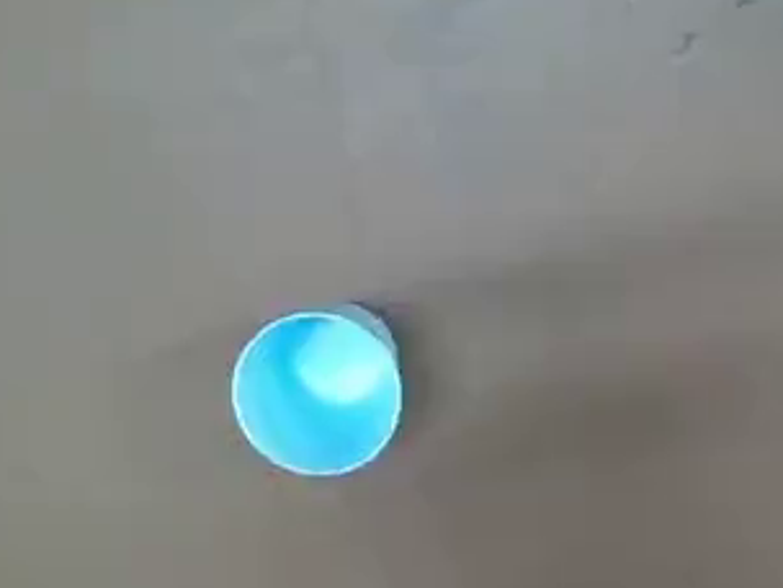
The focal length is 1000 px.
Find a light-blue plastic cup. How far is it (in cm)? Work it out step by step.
Pixel: (315, 393)
Opposite edges: (233, 405), (401, 381)
Apparent size = sqrt((401 - 233)**2 + (405 - 381)**2) = 170 px
True size ~ 8.6 cm
Distance = focal length * true size / apparent size = 1000 * 8.6 / 170 = 50.6 cm
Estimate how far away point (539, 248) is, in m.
0.518
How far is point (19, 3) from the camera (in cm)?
47.9
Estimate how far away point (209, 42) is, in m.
0.486
